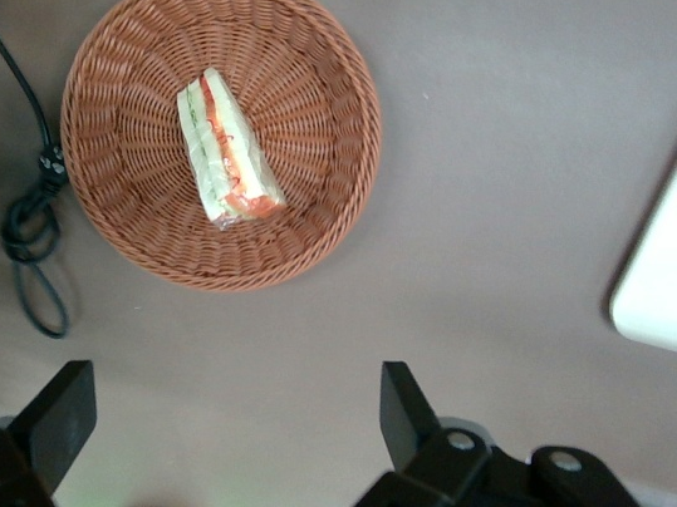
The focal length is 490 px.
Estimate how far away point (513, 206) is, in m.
0.504
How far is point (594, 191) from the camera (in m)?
0.496
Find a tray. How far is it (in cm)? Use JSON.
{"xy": [655, 281], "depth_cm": 51.5}
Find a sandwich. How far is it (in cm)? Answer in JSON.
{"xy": [226, 149], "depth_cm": 40.0}
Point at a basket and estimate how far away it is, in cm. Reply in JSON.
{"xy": [124, 126], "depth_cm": 48.4}
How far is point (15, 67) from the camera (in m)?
0.485
